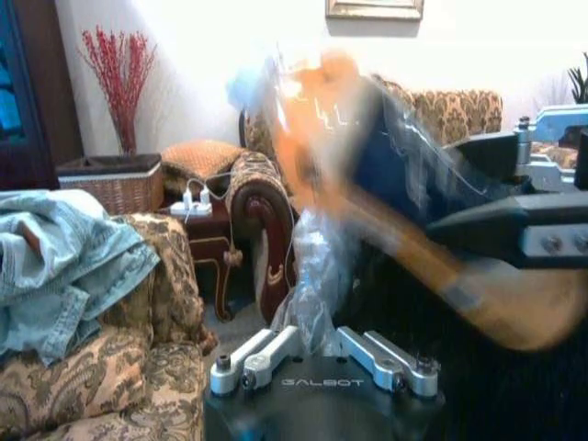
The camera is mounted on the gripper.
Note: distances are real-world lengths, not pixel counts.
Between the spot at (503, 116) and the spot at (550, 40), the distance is 0.6 meters.
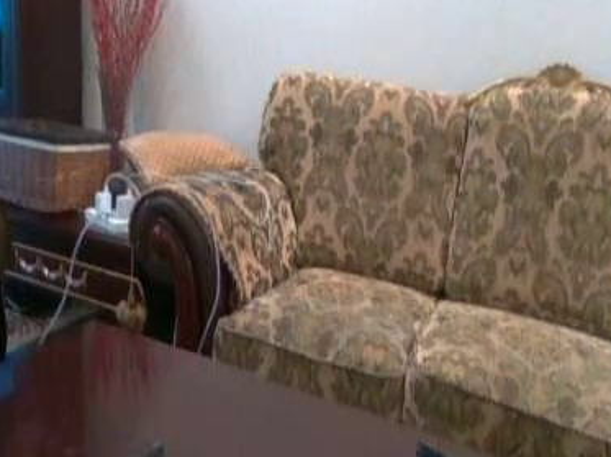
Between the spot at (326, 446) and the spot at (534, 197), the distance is 1.2 meters.
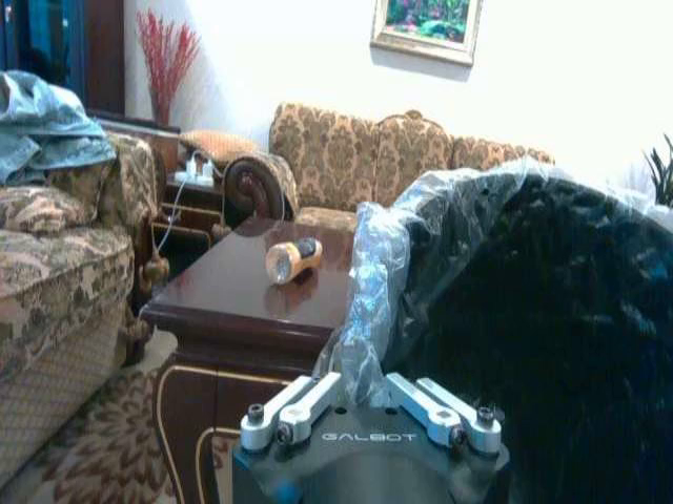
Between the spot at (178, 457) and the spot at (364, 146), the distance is 2.0 meters.
